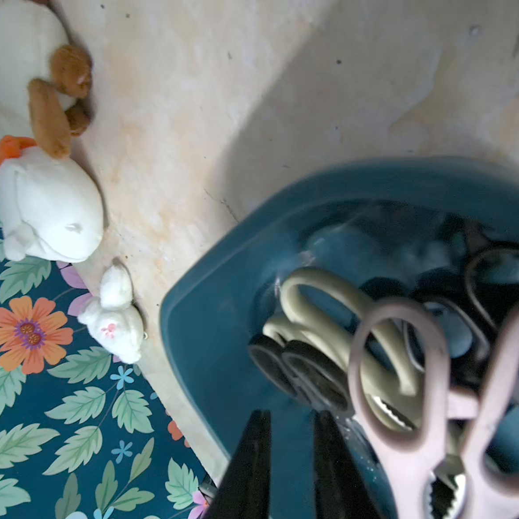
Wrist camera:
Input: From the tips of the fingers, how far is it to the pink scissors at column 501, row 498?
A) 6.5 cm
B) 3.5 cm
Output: A)
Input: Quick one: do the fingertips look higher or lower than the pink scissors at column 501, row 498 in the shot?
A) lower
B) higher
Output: B)
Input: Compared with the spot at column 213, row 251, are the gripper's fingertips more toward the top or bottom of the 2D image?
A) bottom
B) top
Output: A)
